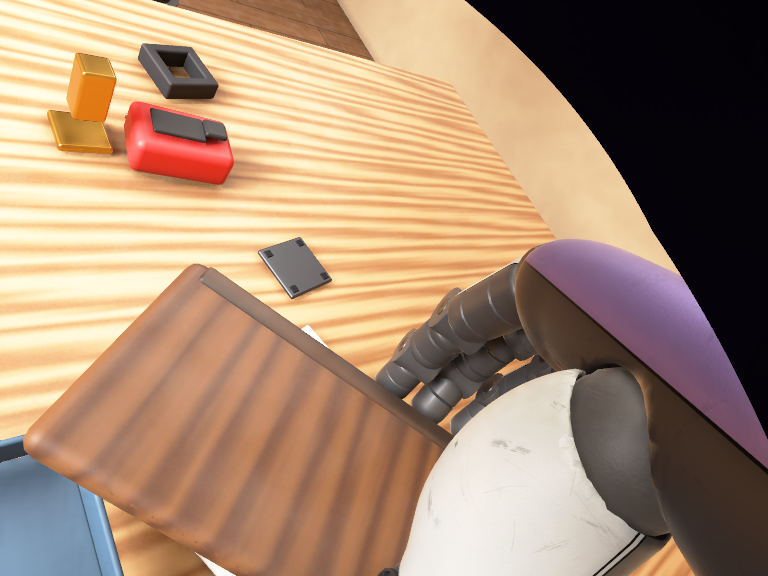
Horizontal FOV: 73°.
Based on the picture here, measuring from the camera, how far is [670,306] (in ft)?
0.41

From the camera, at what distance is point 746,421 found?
0.295ft

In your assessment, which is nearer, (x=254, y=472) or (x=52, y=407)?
(x=52, y=407)

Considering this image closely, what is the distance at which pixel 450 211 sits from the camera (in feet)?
2.52

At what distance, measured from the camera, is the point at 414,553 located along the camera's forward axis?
143mm

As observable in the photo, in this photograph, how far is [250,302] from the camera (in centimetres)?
29.9

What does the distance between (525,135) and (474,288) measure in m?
2.13

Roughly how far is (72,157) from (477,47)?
87.32 inches

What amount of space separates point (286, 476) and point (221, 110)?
1.558ft

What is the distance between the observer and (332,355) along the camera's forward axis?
12.25 inches

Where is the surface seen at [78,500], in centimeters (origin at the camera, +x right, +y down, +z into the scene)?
(-18.5, 12.9, 31.4)

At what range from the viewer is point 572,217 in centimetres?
209.7

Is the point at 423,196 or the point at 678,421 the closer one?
the point at 678,421

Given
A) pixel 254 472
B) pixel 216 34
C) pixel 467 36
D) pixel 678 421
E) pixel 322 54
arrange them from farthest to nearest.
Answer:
pixel 467 36 > pixel 322 54 > pixel 216 34 > pixel 254 472 > pixel 678 421

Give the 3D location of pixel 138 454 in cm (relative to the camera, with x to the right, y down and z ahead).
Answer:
(-10.6, 7.2, 22.4)

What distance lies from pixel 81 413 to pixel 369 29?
9.637 feet

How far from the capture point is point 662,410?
0.350 feet

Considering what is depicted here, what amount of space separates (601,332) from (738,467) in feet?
0.17

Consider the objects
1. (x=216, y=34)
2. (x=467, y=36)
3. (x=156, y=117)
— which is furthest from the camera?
(x=467, y=36)

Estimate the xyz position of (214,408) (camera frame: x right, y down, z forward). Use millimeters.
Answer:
(-83, 59, 254)

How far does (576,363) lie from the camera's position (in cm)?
14.6

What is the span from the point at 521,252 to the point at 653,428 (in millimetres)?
741

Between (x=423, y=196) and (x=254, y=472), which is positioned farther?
(x=423, y=196)
